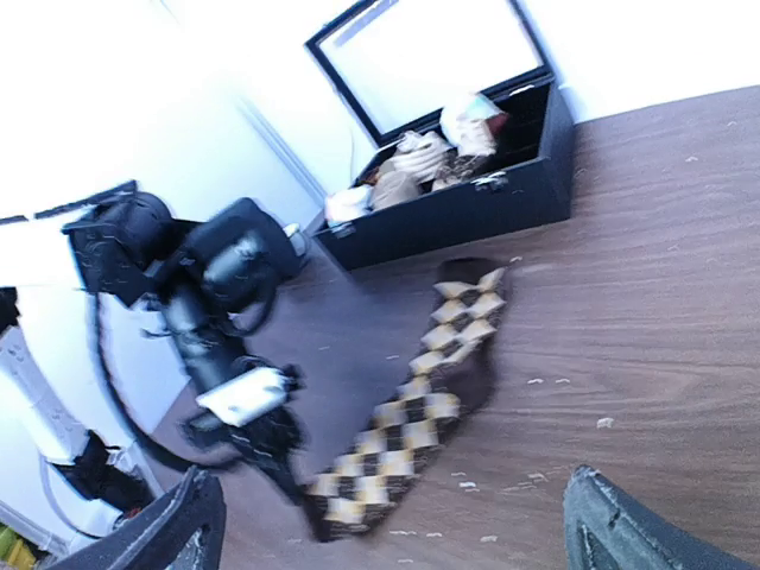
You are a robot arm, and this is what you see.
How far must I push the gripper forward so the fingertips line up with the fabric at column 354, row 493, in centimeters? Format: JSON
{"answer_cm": 13.3}

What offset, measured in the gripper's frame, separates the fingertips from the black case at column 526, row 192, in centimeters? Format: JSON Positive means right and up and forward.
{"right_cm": 13.7, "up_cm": 1.7, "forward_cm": 32.1}

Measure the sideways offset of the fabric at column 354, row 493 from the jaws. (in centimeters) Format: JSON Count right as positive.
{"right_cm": -2.7}

